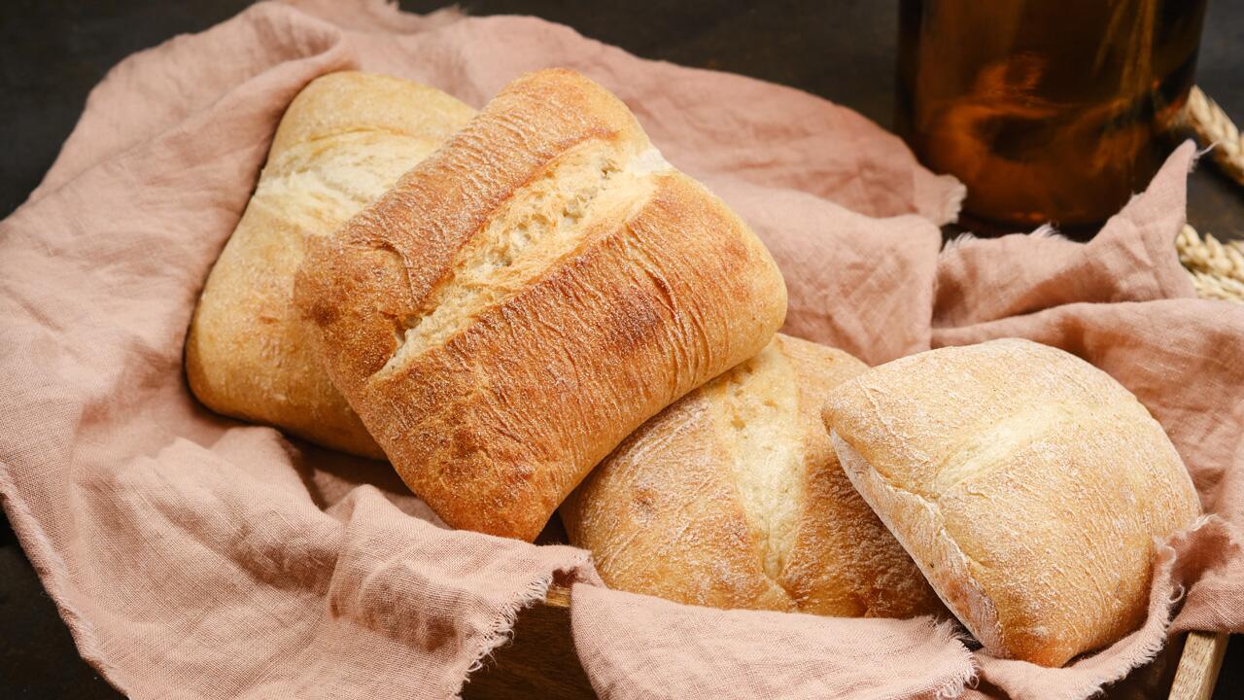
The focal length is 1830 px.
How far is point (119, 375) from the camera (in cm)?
51.0
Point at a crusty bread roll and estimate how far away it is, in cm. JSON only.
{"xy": [532, 301], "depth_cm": 47.0}
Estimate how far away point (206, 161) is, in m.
0.566
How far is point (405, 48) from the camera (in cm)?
64.1
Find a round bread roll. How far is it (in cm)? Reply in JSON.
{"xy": [1018, 488], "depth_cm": 43.7}
